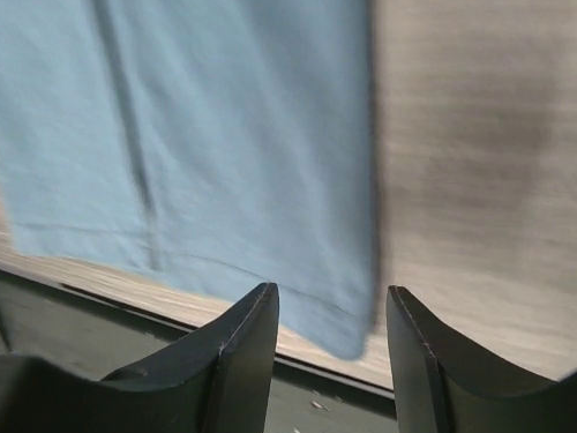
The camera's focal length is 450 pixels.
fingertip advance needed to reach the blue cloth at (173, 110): 8.4 cm.
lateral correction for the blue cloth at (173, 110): 6.9 cm to the left.
